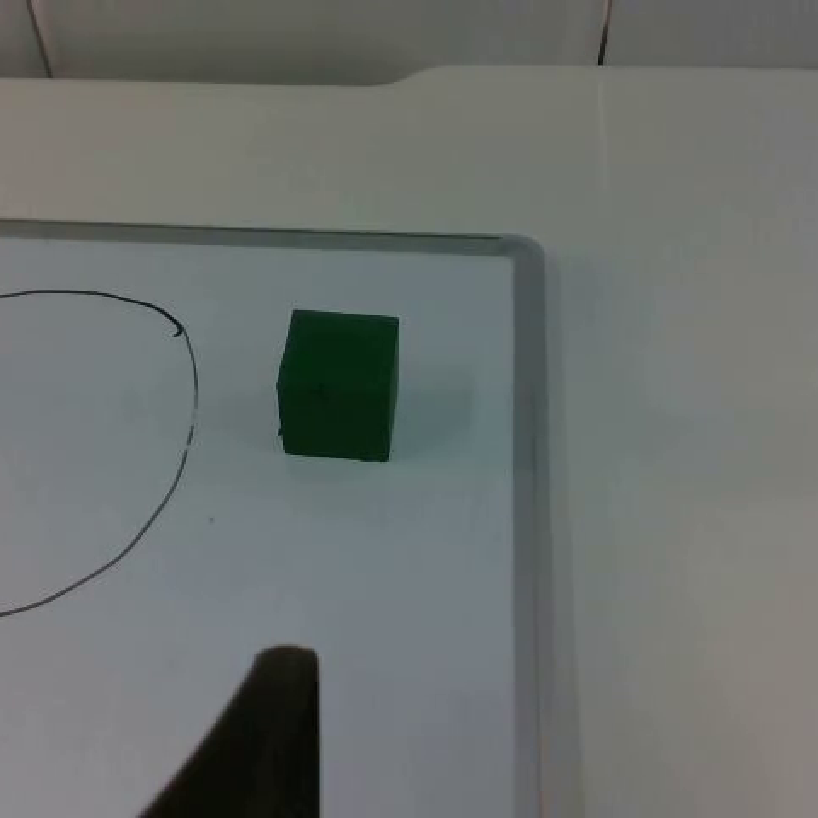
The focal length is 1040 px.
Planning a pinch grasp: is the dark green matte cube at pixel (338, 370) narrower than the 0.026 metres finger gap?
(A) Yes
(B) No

(B) No

